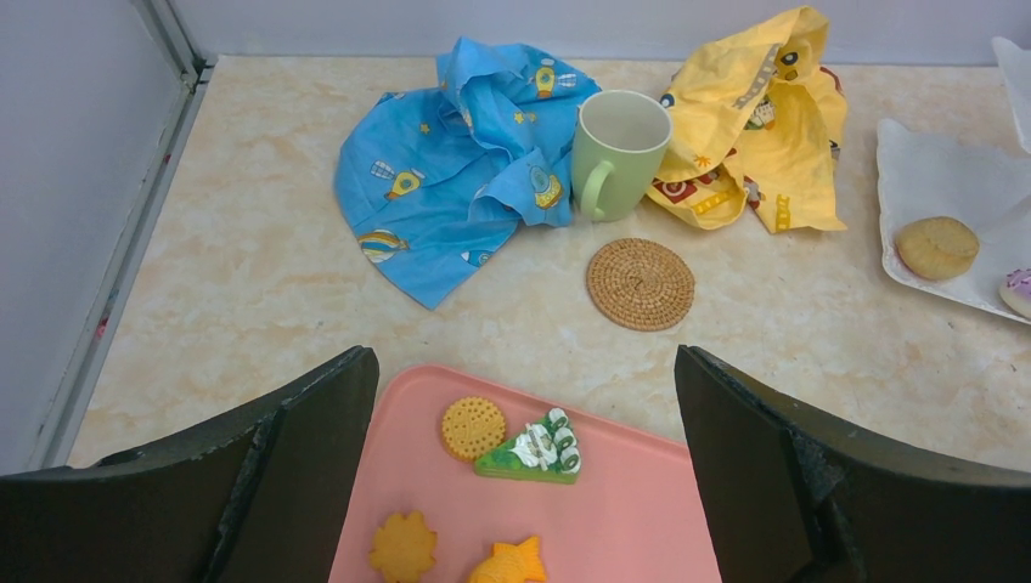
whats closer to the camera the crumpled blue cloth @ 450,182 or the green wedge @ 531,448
the green wedge
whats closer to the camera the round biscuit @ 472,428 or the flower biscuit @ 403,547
the flower biscuit
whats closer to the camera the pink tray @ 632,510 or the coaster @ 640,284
the pink tray
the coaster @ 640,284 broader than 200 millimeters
no
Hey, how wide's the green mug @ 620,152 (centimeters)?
7.5 centimeters
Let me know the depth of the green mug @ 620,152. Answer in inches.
16.8 inches
